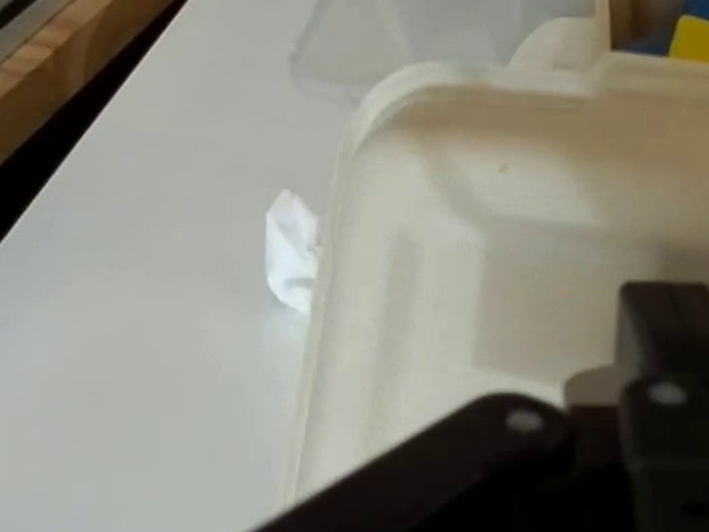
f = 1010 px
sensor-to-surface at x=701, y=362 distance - 137 mm
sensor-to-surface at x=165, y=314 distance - 400 mm
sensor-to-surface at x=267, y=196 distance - 432 mm
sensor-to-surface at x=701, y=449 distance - 112 mm
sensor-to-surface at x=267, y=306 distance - 387 mm
